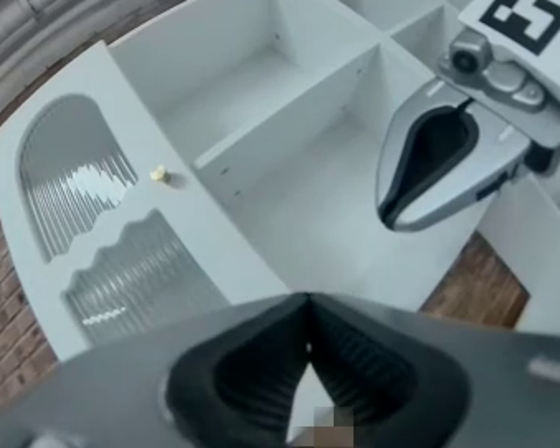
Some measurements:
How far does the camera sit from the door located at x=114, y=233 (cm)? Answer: approximately 28.0 cm
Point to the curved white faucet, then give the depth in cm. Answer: not in the image
